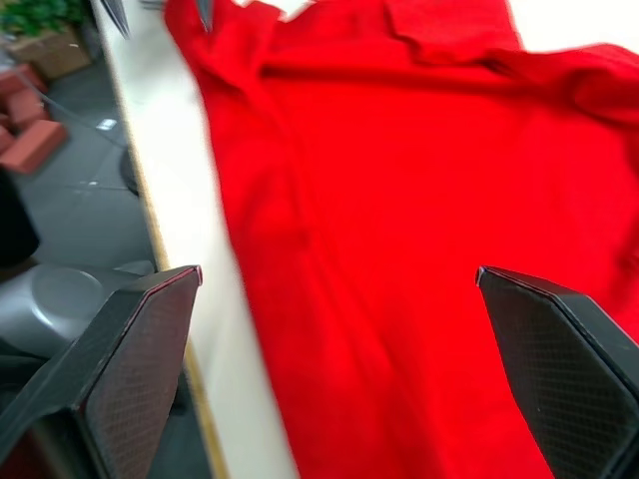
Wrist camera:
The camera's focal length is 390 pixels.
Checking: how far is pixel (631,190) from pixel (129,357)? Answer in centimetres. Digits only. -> 23.6
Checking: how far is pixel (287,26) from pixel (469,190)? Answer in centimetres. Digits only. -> 21.9
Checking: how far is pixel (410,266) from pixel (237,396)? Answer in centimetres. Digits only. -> 10.1
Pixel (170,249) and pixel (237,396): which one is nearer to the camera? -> pixel (237,396)
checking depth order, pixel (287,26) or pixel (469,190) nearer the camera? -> pixel (469,190)
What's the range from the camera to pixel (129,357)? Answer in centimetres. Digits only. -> 6.5
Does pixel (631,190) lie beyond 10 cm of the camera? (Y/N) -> Y
